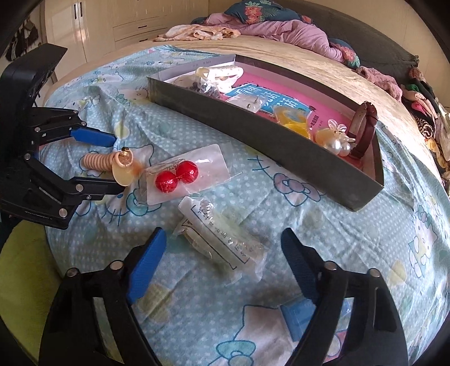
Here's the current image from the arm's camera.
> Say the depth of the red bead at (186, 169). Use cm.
12.4 centimetres
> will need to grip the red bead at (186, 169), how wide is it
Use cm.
1.6 centimetres
